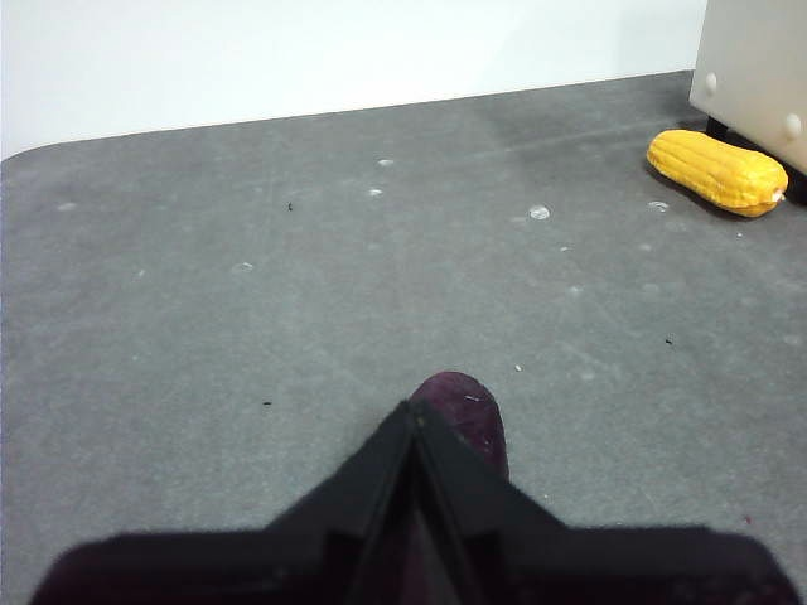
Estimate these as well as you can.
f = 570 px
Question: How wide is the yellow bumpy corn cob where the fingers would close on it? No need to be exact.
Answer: 45 mm

